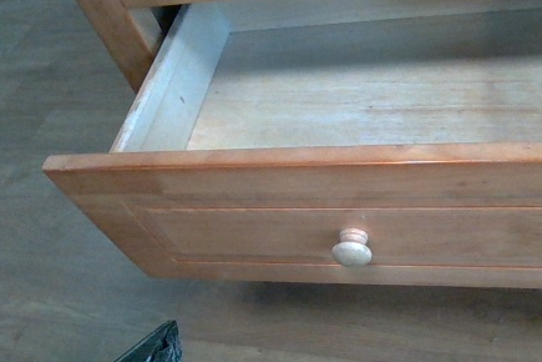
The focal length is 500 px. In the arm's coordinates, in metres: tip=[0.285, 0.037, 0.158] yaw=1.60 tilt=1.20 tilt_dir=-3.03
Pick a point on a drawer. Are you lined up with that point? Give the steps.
Drawer: at (384, 217)
Spot straight below the gripper: below the picture
Gap right in the picture: about -0.004 m
Gap up in the picture: about 0.140 m
Picture right, in the arm's axes = (cos(yaw), sin(yaw)) = (cos(1.60), sin(1.60)) = (-0.029, 1.000)
Picture up, in the arm's axes = (-sin(yaw), cos(yaw)) = (-1.000, -0.029)
Move = gap right * picture right + gap up * picture up = -0.004 * (-0.029, 1.000) + 0.140 * (-1.000, -0.029) = (-0.140, -0.008) m
Target = tip + move = (0.285, 0.037) + (-0.140, -0.008) = (0.145, 0.029) m
Length of the move = sqrt((-0.140)^2 + (-0.008)^2) = 0.140 m
Lined up (within 0.02 m)? 0.140 >= 0.02, so no
